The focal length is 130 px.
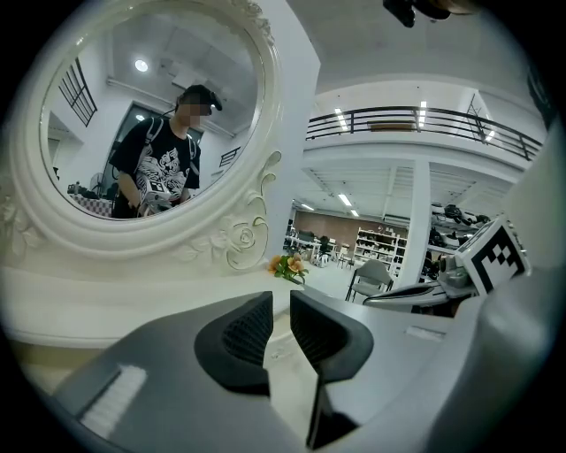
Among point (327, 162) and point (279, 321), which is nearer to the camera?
point (279, 321)

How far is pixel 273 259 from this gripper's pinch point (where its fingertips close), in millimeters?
265

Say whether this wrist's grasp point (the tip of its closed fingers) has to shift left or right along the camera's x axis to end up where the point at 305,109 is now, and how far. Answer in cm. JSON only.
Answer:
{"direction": "right", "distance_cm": 8.1}

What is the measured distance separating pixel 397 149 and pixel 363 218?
3335mm

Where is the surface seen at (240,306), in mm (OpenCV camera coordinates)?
(-30, 57, 83)

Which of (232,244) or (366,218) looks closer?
(232,244)

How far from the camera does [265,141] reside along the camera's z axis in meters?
0.27

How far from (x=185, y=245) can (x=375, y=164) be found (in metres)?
2.76

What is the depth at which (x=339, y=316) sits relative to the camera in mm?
64

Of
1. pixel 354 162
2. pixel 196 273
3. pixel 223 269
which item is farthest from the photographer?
pixel 354 162

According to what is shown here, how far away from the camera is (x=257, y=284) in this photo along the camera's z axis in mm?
277

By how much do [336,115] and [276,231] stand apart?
10.635 feet

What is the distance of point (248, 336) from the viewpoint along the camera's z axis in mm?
75

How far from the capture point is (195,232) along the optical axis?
0.655ft

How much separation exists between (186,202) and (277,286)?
250 millimetres

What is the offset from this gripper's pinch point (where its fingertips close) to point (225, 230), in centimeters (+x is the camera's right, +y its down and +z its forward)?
(-12.2, -4.3, 14.2)

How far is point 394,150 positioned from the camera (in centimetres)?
158.9

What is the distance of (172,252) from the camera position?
0.598 feet

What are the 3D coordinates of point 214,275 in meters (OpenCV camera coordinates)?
(-0.143, 0.104, 0.250)

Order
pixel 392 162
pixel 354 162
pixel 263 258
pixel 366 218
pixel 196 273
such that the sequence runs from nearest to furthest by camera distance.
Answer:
pixel 196 273 → pixel 263 258 → pixel 392 162 → pixel 354 162 → pixel 366 218

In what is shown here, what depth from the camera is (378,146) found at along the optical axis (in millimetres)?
1728

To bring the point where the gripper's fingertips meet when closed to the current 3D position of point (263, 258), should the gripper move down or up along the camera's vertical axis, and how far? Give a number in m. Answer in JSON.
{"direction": "down", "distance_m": 0.039}

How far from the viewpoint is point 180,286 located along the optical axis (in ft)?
0.61

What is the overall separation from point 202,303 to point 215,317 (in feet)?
0.46

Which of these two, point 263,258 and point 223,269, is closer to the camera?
point 223,269

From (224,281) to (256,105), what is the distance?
435mm

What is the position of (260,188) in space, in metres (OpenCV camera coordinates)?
(-0.054, -0.085, 0.301)
